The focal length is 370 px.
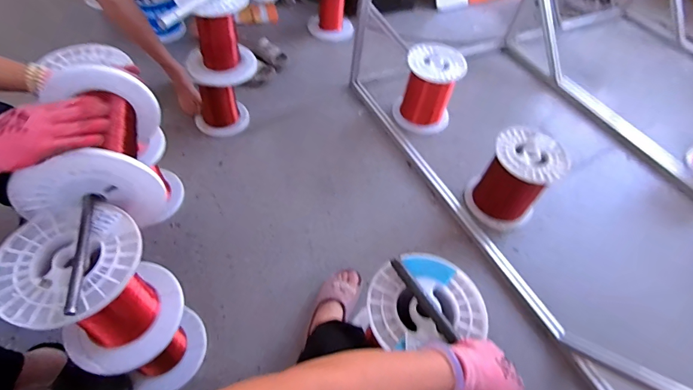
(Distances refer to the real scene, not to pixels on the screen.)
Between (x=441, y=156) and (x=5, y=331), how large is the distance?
132.0cm

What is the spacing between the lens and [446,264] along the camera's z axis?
59.1cm

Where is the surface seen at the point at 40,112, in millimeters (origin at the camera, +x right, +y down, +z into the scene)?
(-399, -107, 464)

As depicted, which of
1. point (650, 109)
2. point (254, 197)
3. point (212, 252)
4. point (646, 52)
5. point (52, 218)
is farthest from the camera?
point (646, 52)

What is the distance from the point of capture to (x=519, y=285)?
1049mm

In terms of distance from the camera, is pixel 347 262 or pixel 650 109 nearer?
pixel 347 262

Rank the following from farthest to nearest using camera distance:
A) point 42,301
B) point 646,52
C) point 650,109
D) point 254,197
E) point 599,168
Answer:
point 646,52, point 650,109, point 599,168, point 254,197, point 42,301

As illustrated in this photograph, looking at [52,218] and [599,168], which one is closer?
[52,218]

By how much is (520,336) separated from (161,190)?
3.054 feet

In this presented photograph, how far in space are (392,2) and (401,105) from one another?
72.7 cm

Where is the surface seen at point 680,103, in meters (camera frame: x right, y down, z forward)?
(1.268, -0.346, 1.511)

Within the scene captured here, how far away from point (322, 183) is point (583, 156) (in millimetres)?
916

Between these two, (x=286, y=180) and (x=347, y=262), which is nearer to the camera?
(x=347, y=262)

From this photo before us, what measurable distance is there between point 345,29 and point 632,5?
4.771 ft

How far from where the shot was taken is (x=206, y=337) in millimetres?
890

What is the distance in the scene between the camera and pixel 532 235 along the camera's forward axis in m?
1.158

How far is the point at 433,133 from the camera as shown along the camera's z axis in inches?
54.39

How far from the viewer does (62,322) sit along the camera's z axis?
47.5 cm

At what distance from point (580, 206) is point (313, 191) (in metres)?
0.863

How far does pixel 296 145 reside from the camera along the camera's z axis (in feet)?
4.174

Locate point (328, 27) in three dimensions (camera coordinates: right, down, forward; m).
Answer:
(-0.086, -0.753, 1.692)

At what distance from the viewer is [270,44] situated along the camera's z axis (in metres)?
1.523

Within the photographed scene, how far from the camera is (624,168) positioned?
1.362 metres
